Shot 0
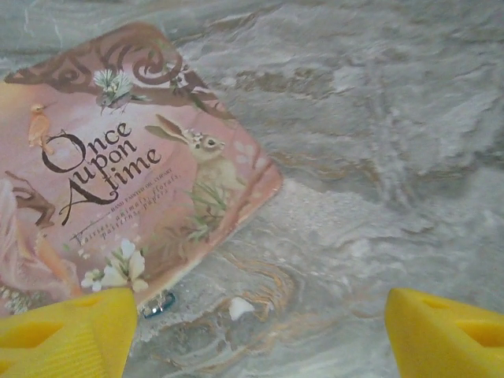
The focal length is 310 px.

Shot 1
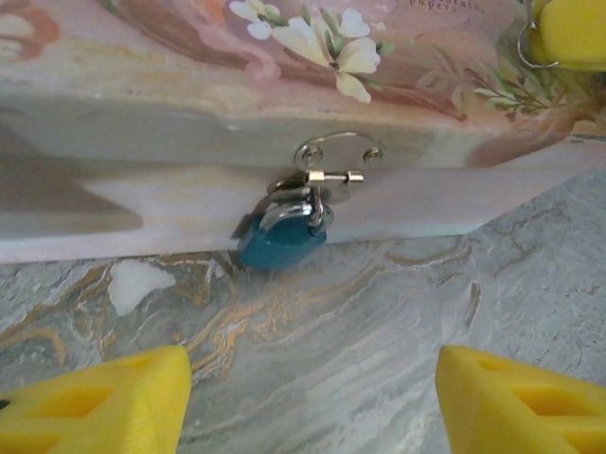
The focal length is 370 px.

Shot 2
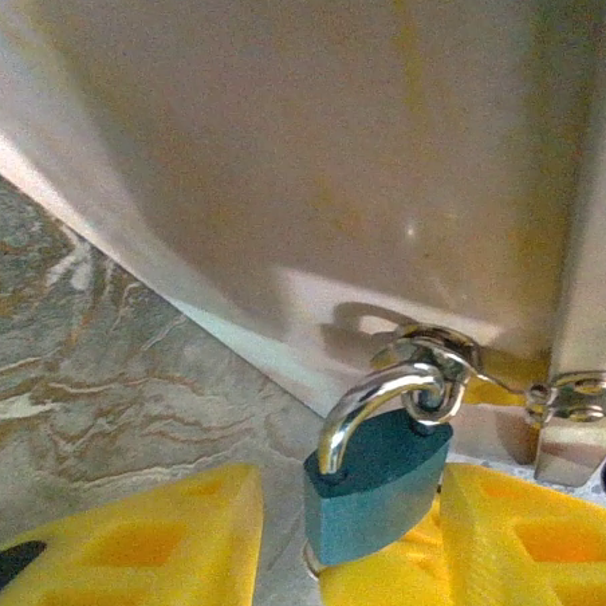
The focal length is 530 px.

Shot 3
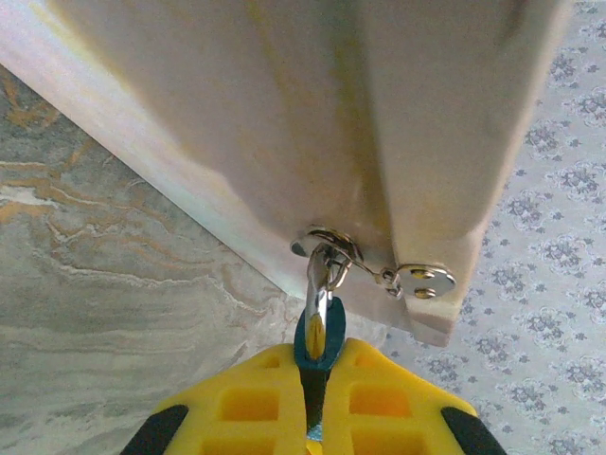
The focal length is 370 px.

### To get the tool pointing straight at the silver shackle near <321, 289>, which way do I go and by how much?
right by 0.002 m and up by 0.023 m

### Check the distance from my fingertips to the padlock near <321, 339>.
0.016 m

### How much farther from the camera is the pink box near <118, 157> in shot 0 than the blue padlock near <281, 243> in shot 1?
0.090 m

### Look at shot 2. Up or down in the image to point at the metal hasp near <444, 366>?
up

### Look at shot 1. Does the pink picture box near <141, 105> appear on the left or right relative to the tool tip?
left

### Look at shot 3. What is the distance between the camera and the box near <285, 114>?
0.064 m

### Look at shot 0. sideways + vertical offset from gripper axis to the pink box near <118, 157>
left by 0.095 m and up by 0.002 m

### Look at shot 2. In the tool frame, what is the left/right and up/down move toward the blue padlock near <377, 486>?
right by 0.004 m and up by 0.005 m

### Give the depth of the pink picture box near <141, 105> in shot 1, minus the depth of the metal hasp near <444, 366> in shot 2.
-0.021 m

